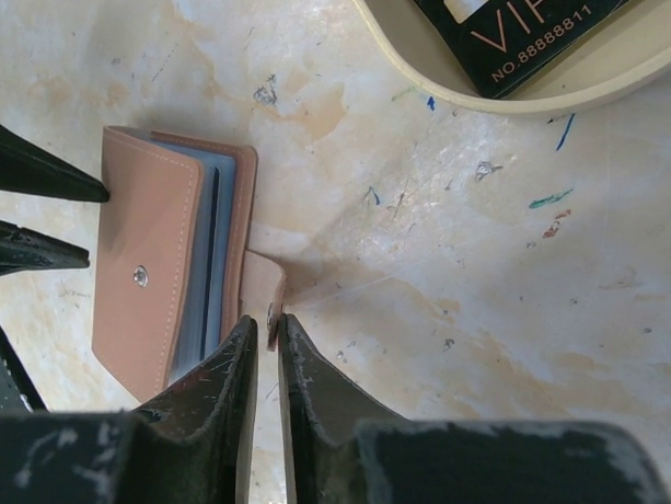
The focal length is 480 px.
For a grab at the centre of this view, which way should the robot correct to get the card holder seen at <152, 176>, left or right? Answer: left
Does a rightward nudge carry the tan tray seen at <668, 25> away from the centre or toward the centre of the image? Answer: away from the centre
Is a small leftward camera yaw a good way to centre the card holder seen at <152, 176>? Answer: yes
